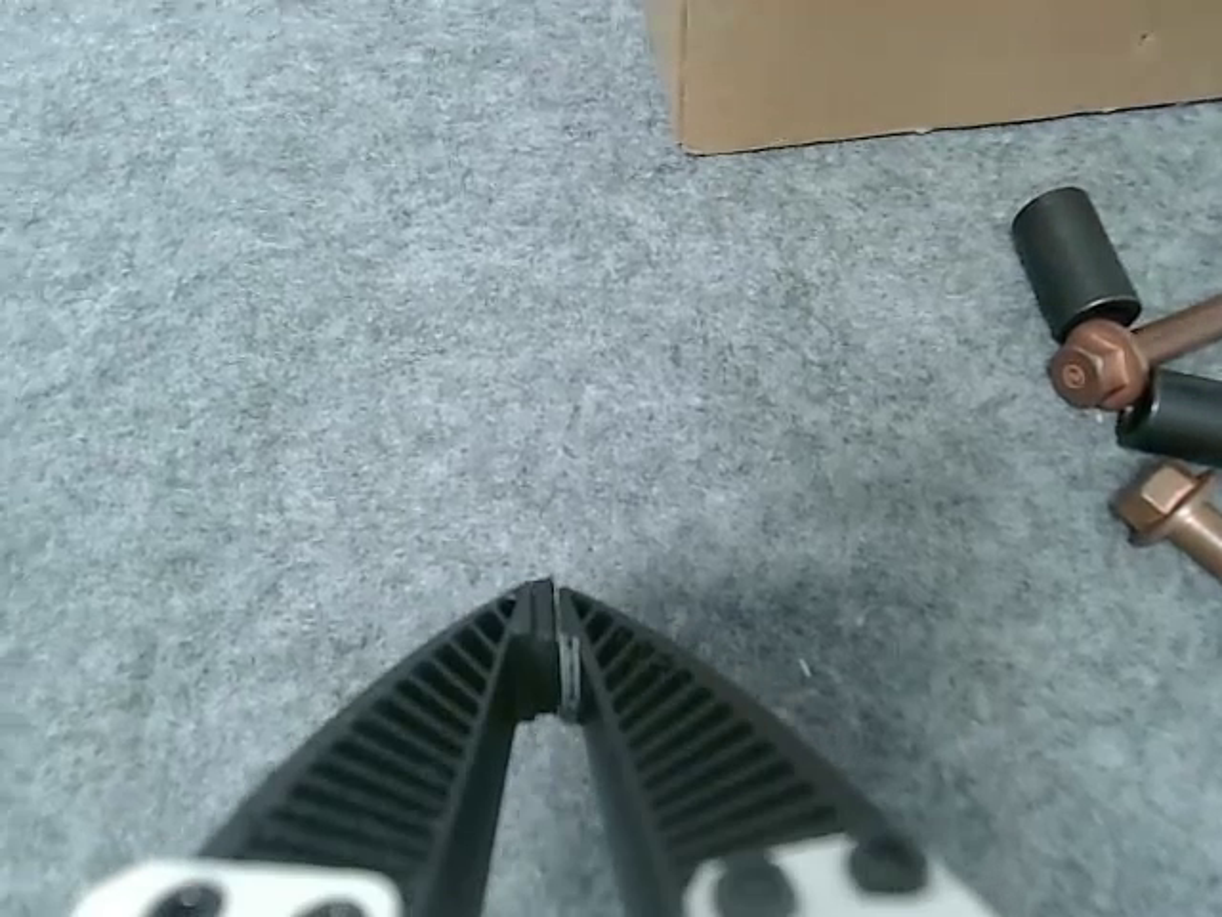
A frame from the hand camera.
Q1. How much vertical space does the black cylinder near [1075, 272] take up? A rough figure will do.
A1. 17 mm

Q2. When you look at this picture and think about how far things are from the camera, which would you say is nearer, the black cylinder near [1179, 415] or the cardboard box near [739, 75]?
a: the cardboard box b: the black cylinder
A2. b

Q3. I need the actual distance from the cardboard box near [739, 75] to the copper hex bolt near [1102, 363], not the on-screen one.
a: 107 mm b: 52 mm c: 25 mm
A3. a

